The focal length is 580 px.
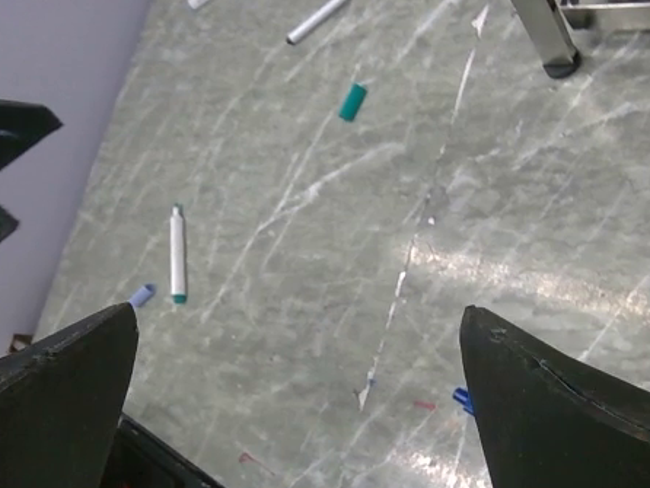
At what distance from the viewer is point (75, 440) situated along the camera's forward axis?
0.369ft

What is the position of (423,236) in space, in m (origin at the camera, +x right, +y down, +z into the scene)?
(0.072, -0.005, 0.421)

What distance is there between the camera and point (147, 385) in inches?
22.34

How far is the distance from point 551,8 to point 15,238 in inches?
26.39

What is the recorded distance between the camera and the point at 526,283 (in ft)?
1.203

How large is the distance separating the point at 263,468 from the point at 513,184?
29.0cm

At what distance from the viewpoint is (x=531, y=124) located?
393 mm

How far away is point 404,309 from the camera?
0.415 meters

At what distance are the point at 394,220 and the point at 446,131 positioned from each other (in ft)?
0.254

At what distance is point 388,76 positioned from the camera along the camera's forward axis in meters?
0.482

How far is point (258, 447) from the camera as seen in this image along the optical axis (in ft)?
1.520

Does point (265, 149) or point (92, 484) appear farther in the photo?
point (265, 149)

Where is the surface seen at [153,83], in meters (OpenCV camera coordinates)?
(-0.214, -0.200, 0.711)

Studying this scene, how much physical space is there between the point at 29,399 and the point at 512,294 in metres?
0.324

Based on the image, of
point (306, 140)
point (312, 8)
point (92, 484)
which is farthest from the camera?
point (312, 8)

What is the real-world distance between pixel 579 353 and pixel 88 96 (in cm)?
68.1

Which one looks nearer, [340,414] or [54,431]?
[54,431]

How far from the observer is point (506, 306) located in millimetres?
371

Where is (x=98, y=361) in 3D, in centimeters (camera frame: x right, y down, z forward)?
(-5.0, 2.6, 12.4)

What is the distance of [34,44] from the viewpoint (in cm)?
70.0

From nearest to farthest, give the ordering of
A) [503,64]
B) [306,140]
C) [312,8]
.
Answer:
[503,64], [306,140], [312,8]

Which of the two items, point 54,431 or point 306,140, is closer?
point 54,431

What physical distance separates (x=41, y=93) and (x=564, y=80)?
2.035 ft
